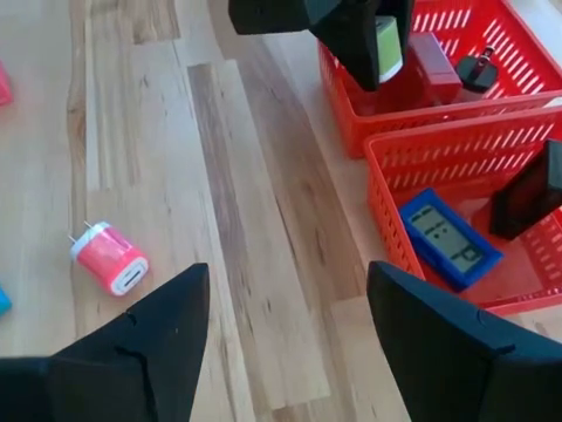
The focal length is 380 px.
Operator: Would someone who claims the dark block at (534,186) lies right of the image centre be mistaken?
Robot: no
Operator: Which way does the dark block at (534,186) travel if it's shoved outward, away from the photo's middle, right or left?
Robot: right
